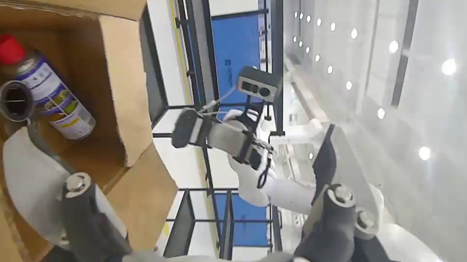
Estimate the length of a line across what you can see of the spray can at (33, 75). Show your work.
True size ~ 19.8 cm
Endpoints: (1, 35), (83, 137)
Apparent size = sqrt((83 - 1)**2 + (137 - 35)**2) = 131 px
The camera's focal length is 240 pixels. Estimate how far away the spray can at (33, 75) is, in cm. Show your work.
Depth = focal length * true size / apparent size = 240 * 19.8 / 131 = 36.3 cm
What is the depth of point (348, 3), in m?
5.617
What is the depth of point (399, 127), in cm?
504.0
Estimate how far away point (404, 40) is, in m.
4.404
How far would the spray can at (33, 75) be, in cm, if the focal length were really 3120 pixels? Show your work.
Depth = focal length * true size / apparent size = 3120 * 19.8 / 131 = 471.6 cm
